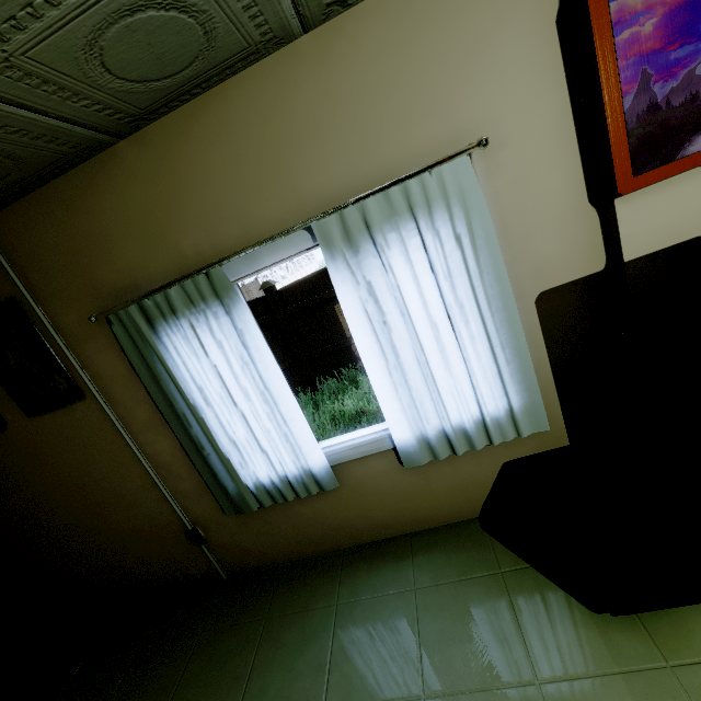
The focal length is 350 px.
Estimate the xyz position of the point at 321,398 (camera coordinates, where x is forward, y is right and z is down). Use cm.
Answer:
(669, -55, 91)

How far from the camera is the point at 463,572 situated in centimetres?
203

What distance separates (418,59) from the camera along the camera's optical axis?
1509mm

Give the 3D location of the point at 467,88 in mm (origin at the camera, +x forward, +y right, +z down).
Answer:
(1528, 509, -1144)

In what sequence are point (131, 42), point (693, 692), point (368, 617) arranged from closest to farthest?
1. point (131, 42)
2. point (693, 692)
3. point (368, 617)

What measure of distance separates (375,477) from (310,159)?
188cm

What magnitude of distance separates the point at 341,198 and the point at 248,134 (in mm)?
525

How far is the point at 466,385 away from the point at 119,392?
214 cm

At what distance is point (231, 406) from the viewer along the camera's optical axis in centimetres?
212

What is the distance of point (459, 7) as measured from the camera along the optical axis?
1437 millimetres

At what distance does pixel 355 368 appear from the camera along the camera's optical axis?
23.9ft

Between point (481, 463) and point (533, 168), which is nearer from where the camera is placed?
point (533, 168)

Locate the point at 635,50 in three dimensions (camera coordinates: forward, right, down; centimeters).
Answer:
(131, 106, -112)

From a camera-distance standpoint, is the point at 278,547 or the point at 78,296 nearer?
the point at 78,296

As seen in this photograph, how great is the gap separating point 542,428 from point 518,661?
3.59ft

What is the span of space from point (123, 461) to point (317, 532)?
144 cm

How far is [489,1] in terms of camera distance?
4.67 ft

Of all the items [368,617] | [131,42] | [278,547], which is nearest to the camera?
[131,42]

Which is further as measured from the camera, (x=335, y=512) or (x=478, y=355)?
(x=335, y=512)

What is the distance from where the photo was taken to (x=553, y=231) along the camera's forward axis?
5.56 ft

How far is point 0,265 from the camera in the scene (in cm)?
201

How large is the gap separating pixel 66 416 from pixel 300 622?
2018 mm

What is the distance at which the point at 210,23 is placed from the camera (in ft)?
4.01
